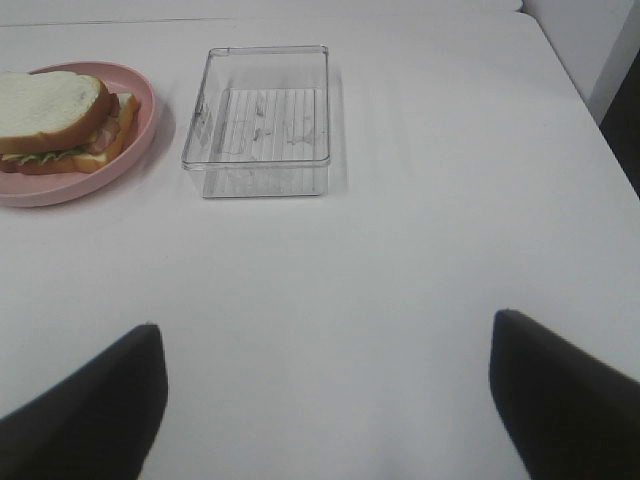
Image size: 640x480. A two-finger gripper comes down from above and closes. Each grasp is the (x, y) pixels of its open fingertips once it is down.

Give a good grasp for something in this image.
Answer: [[183, 126], [224, 128]]

